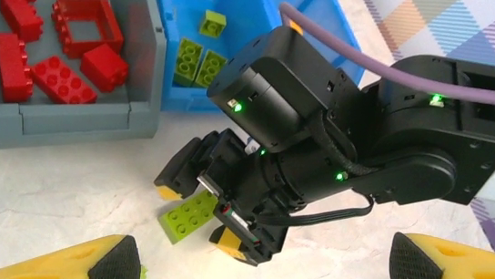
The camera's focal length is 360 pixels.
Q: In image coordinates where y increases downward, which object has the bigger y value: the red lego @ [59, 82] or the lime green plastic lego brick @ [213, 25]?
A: The red lego
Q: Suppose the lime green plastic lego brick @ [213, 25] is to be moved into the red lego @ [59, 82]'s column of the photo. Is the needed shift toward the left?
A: Yes
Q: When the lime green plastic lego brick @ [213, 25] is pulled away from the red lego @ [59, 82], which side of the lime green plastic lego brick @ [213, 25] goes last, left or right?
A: Left
